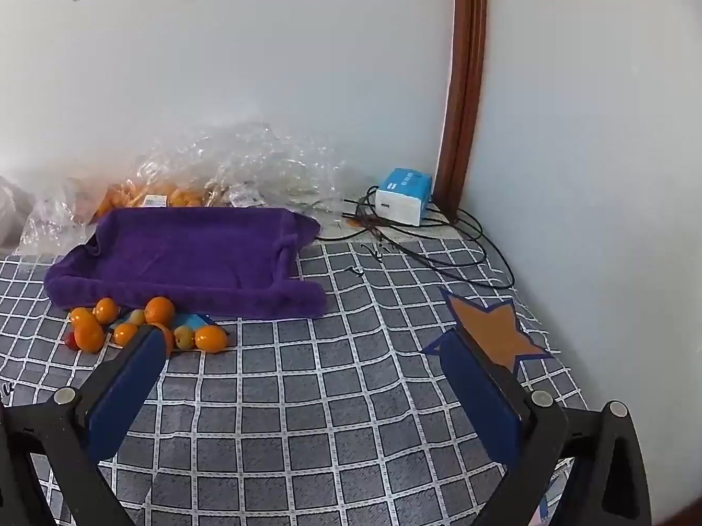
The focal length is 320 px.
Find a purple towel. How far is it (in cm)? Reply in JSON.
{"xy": [217, 260], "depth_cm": 47.2}
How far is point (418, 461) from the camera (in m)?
0.22
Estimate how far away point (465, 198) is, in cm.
67.9
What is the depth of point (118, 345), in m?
0.33
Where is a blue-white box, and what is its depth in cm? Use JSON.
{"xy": [402, 197], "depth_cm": 55.9}
